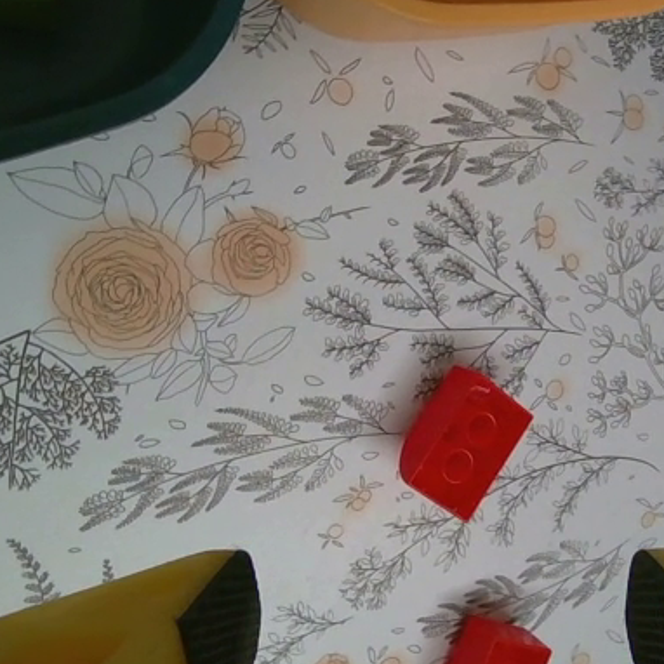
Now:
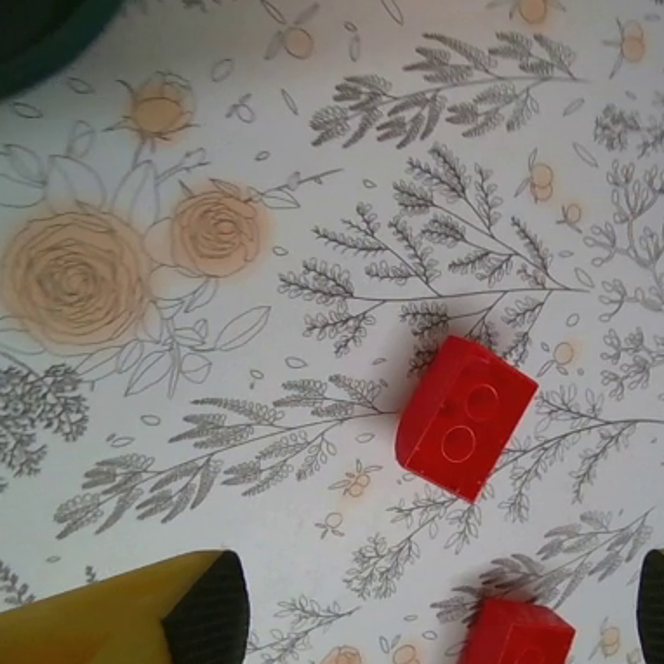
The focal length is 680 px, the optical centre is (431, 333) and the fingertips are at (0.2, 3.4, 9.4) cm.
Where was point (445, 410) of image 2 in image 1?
[448, 433]
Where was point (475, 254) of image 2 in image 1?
[482, 293]
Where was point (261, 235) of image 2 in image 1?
[292, 261]
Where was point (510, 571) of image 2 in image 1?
[492, 591]
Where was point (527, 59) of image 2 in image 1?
[540, 122]
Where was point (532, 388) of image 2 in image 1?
[527, 419]
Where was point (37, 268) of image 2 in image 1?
[89, 276]
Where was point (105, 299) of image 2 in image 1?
[147, 309]
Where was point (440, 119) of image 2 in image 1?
[460, 168]
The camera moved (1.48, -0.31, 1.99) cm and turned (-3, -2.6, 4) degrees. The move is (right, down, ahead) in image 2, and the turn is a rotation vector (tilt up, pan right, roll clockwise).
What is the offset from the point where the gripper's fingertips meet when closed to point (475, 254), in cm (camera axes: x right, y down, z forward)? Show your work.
Same point in image 1: (482, 293)
Lens distortion: small
Corrected for the turn = (482, 293) rotated by (3, 2.6, -4) degrees = (509, 252)
Parallax in x = 509 - 475 = 34 px
Pixels from centre = 509 - 431 = 78 px
Depth = (focal length * move right - pixels from centre * move ahead) / parallax = (680 * 1.48 - 78 * 1.99) / 34 = (1006.4 - 155.22) / 34 = 851.18 / 34 = 25.0 cm
Right of the camera = (x - centre x) * depth / focal length = (475 - 431) * 25.0 / 680 = 1.6 cm
Down from the camera = (y - centre y) * depth / focal length = (254 - 333) * 25.0 / 680 = -2.9 cm
From the fingertips = (right, down, depth) - fingertips = (1.6, -2.9, 25.0) - (0.2, 3.4, 9.4) = (1.4, -6.3, 15.6) cm
If I closed now, would that point be between the fingertips? no
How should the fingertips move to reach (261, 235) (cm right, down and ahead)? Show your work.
Same point in image 1: (292, 261)
Lens distortion: small
Corrected for the turn = (292, 261) rotated by (3, 2.6, -4) degrees = (317, 234)
Parallax in x = 317 - 261 = 56 px
Pixels from centre = 317 - 431 = -114 px
Depth = (focal length * move right - pixels from centre * move ahead) / parallax = (680 * 1.48 - (-114) * 1.99) / 56 = (1006.4 - (-226.86)) / 56 = 1233.26 / 56 = 22.0 cm
Right of the camera = (x - centre x) * depth / focal length = (261 - 431) * 22.0 / 680 = -5.5 cm
Down from the camera = (y - centre y) * depth / focal length = (235 - 333) * 22.0 / 680 = -3.2 cm
From the fingertips = (right, down, depth) - fingertips = (-5.5, -3.2, 22.0) - (0.2, 3.4, 9.4) = (-5.7, -6.6, 12.6) cm
If I closed now, would that point be between the fingertips? no
